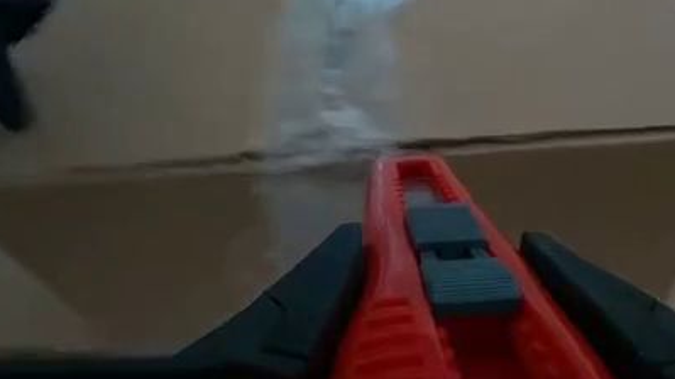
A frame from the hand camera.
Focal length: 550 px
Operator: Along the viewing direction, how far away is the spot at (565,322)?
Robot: 7.2 centimetres
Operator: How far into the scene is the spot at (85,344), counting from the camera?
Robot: 36.7 centimetres
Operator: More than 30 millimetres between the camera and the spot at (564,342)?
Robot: yes
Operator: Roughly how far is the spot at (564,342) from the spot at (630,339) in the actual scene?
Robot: 0.8 centimetres
